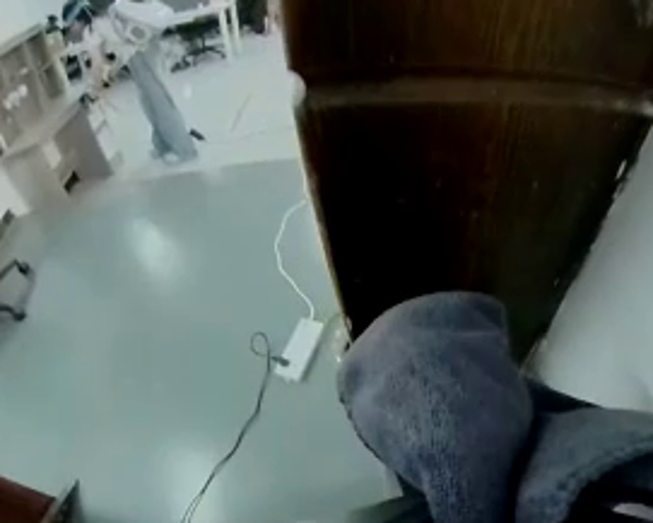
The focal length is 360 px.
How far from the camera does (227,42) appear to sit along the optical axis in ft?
14.03

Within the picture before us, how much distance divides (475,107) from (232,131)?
128.26 inches

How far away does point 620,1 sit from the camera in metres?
0.08

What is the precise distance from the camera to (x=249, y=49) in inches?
171.83

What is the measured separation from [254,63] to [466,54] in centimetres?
453.1

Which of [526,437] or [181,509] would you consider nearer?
[526,437]

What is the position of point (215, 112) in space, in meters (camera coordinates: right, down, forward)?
(-1.042, -1.316, 3.487)

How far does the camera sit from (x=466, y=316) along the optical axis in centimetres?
10.7

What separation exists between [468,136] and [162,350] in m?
1.68

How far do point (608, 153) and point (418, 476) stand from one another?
0.503ft

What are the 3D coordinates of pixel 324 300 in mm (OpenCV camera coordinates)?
(-12, 148, 1486)

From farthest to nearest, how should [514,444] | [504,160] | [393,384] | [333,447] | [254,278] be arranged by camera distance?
1. [254,278]
2. [333,447]
3. [504,160]
4. [393,384]
5. [514,444]

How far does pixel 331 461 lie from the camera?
1057mm

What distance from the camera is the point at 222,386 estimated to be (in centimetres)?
137.0

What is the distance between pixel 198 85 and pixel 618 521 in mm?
4689

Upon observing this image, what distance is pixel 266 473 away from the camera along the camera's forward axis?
1102 millimetres

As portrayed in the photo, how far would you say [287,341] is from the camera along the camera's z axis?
1.41 metres

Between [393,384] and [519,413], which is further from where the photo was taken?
[393,384]

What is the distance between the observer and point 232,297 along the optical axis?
65.19 inches

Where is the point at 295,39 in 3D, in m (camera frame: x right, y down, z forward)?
(-0.014, -0.070, 0.119)

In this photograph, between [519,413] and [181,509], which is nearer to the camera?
[519,413]

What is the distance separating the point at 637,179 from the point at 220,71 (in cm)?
475.4

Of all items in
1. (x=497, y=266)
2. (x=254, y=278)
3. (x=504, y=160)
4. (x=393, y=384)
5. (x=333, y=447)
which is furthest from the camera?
(x=254, y=278)
